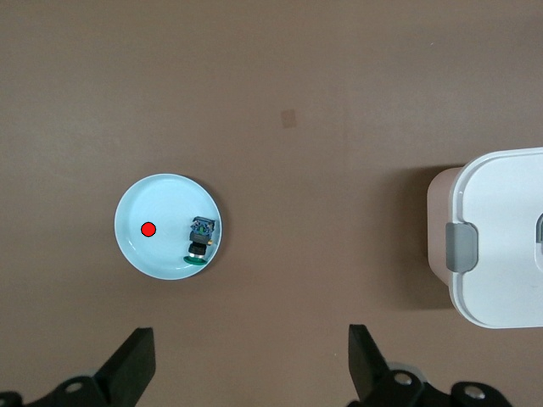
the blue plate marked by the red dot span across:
19 cm.
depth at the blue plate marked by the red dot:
58 cm.
